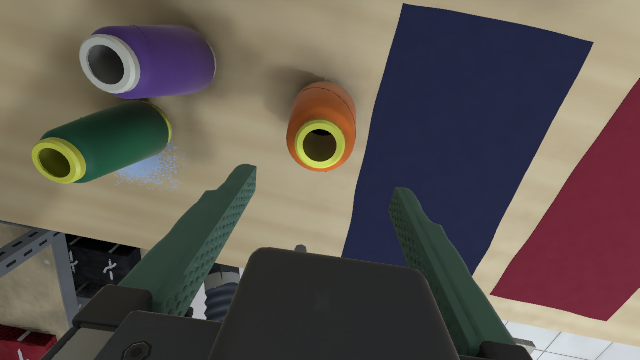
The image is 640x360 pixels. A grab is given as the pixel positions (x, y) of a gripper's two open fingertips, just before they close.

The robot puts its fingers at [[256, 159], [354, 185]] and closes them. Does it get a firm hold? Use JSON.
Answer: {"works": false, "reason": "slips"}

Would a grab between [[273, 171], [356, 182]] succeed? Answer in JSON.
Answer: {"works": false, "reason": "slips"}

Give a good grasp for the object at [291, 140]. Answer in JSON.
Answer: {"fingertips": [[277, 122], [366, 134]]}

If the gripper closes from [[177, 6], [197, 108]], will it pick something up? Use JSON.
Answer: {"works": false, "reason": "misses"}

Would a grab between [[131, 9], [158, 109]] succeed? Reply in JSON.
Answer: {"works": true}

